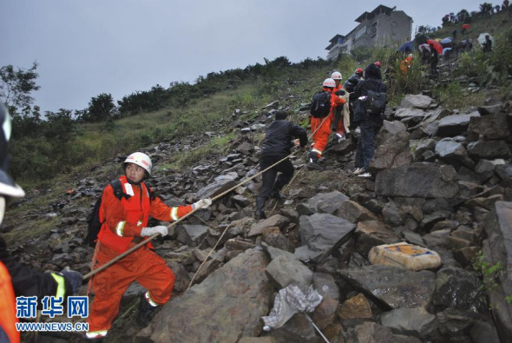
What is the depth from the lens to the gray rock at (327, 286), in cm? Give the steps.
Edge pixels: (325, 273), (325, 298)
Physical size across the line of sight ≈ 23.5 cm
Size in the image = 298 - 273 = 25 px
Focal length ≈ 290 px
Depth = focal length · physical size / size in the image = 290 · 23.5 / 25 = 272.6 cm
